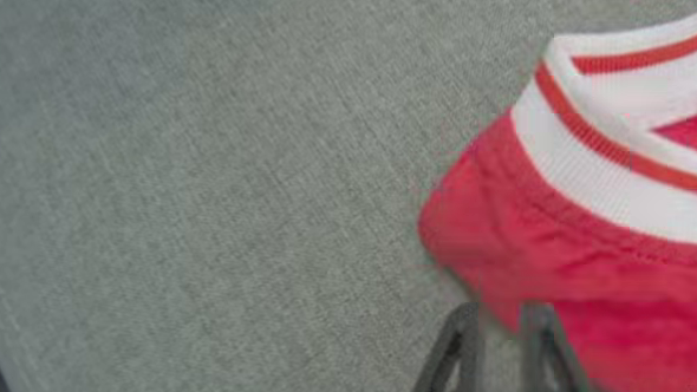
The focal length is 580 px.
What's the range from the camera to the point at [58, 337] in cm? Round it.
Roughly 16 cm.

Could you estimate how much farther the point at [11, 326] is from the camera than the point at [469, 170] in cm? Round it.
Roughly 4 cm.

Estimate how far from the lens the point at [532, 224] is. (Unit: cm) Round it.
Roughly 12 cm.

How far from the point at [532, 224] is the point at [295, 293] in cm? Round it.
Roughly 6 cm.

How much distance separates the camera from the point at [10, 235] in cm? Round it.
Roughly 17 cm.

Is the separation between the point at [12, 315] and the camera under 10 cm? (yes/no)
No.

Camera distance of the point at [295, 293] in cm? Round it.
Roughly 15 cm.

